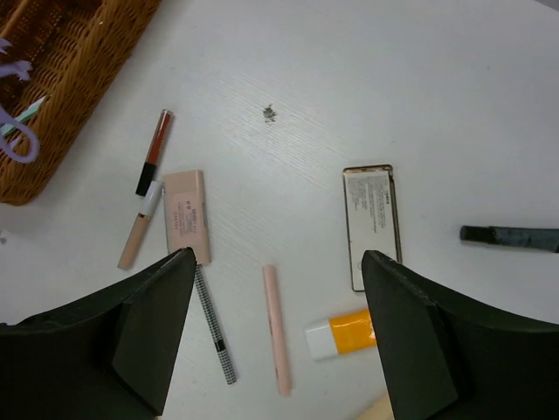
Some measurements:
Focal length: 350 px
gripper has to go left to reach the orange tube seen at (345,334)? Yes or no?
No

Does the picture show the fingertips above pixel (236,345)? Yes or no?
Yes

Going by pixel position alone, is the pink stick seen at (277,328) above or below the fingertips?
Below

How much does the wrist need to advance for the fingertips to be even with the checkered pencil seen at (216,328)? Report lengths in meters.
0.060 meters

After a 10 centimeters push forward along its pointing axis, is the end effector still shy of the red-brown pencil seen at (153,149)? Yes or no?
Yes

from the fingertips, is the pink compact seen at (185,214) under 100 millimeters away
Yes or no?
No

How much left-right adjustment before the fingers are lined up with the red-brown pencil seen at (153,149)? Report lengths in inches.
Left by 5.6 inches

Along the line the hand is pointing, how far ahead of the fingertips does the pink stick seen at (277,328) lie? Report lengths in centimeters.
5.7 centimeters

